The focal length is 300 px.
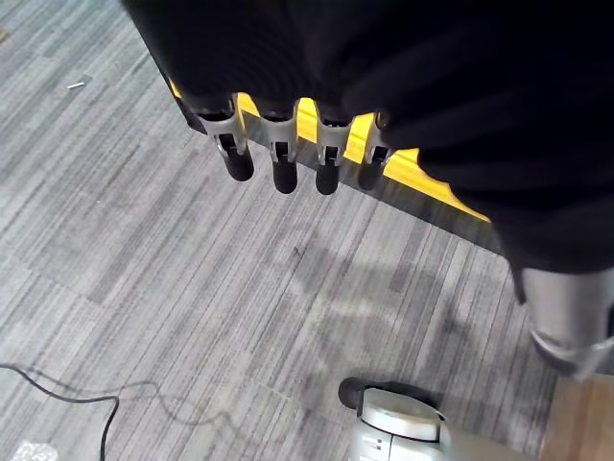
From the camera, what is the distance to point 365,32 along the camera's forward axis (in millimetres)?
47

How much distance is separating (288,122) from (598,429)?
27.41 inches

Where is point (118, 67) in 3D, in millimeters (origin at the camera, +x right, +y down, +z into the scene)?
(-481, -452, 756)

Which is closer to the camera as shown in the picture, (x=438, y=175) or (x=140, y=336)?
(x=438, y=175)

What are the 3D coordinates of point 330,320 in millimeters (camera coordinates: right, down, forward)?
(40, 147, 612)

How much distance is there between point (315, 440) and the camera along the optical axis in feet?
1.823

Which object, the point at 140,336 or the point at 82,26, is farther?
the point at 82,26

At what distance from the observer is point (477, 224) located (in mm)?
677

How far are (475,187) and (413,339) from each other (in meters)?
0.606

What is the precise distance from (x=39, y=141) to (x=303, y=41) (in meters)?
0.913

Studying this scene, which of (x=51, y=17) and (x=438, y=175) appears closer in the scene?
(x=438, y=175)

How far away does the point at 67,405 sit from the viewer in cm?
55.3

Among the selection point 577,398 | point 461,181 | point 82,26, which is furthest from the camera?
point 82,26

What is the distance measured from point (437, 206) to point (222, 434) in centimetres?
64.3

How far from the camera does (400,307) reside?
622mm

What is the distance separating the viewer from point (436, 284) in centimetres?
63.8

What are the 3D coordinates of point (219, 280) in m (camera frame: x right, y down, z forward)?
(-0.190, 0.068, 0.625)

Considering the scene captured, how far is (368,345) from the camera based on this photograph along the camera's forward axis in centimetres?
60.1

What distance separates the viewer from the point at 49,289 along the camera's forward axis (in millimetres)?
606

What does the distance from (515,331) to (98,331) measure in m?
0.835

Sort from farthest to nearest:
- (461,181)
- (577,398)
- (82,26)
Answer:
1. (82,26)
2. (577,398)
3. (461,181)

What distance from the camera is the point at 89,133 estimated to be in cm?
70.3

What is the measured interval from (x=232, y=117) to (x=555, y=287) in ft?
0.372
